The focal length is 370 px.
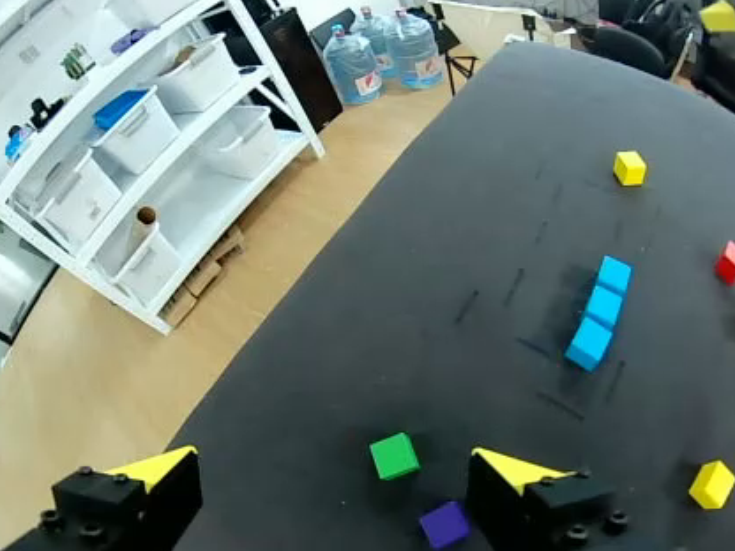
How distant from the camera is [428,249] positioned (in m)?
0.403

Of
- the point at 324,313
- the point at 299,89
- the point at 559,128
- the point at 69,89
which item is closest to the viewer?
the point at 324,313

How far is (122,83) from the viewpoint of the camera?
48.59 inches

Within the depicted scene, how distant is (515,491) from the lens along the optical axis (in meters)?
0.071

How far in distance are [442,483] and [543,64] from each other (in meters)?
0.703

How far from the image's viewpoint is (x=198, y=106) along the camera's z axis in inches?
49.77

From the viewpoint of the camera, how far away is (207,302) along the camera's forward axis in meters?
1.508

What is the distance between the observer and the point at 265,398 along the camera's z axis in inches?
14.12

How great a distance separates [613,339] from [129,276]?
1.519 meters

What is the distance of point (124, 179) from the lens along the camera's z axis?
1170 millimetres

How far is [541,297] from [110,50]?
5.970ft

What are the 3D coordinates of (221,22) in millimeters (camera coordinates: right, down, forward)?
(-651, -1251, 1386)

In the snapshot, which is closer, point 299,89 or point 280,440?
point 280,440

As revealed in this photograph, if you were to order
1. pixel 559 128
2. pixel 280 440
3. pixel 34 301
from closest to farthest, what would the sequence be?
pixel 280 440 < pixel 559 128 < pixel 34 301

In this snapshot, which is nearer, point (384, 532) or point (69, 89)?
point (384, 532)

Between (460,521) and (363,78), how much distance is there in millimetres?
2096

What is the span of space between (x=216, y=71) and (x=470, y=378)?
1467 millimetres

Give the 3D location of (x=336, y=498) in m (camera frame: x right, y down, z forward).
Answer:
(-0.024, 0.196, 0.285)

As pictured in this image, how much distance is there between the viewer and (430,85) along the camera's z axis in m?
1.921

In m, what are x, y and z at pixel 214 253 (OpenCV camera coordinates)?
(-0.685, -0.111, 1.581)

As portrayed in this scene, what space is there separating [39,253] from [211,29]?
91.68 inches

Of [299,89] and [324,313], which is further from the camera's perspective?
[299,89]

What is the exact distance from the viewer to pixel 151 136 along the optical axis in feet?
3.684
